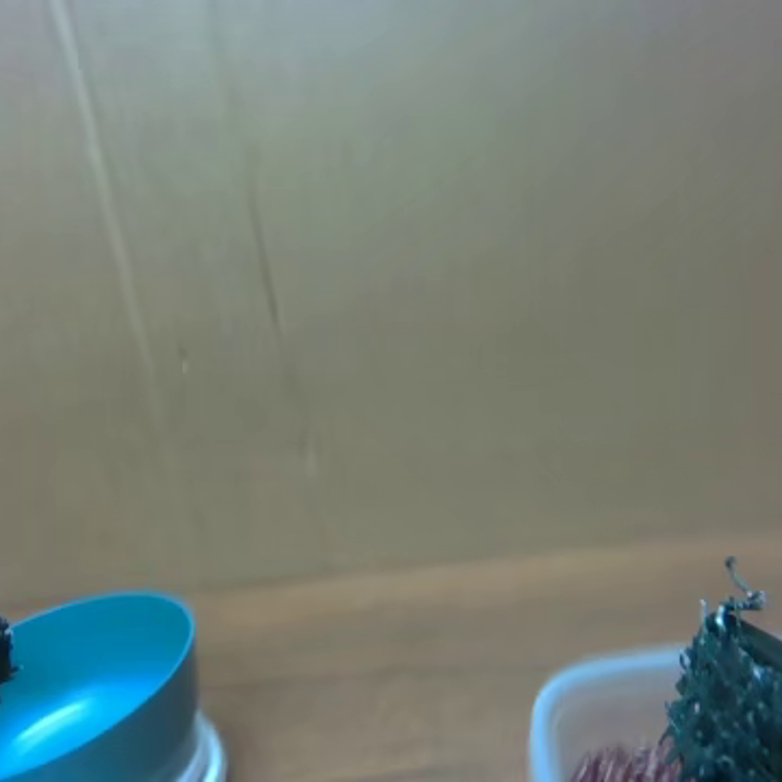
Before grasping the blue bowl @ (98, 698), should you move the gripper right?
No.
Distance of the blue bowl @ (98, 698) from the lens? [inches] Just the number.
18
For the blue bowl @ (98, 698), give the up-or-down offset from the gripper's boresight in the wrist image. [inches] Just the number. Use signs: + is up.
-12
